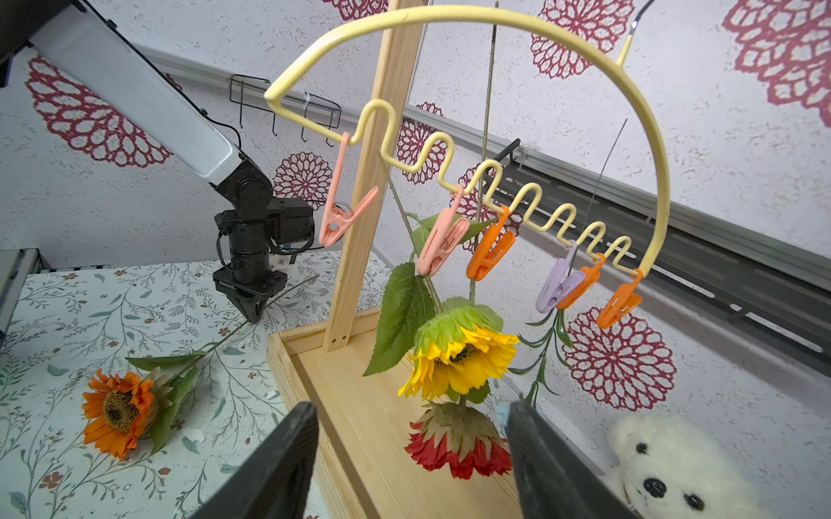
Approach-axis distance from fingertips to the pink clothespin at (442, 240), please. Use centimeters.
Something like 17.3cm.
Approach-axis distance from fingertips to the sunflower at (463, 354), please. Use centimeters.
Something like 9.3cm.
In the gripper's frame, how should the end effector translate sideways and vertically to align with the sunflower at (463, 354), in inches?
It's 1.4in right and 2.5in down in the gripper's frame.
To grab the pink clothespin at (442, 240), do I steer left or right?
Right, no doubt.
